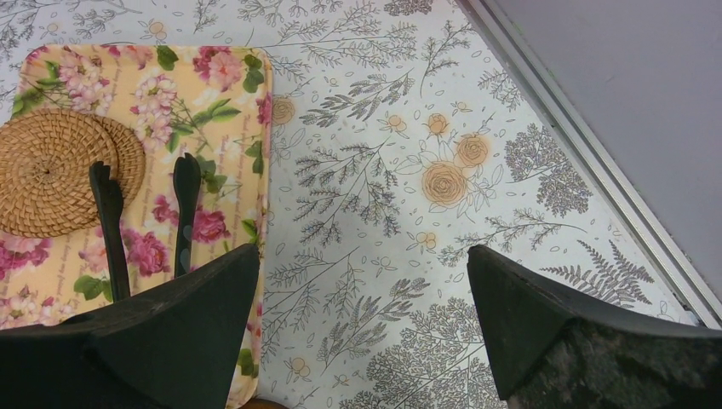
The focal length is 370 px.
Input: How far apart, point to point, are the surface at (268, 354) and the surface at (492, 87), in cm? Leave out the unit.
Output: 30
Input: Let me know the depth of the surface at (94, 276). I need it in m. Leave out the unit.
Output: 0.29
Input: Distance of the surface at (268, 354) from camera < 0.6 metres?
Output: yes
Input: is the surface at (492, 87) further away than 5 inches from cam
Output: yes
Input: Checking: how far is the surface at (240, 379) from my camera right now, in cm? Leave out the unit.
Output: 28
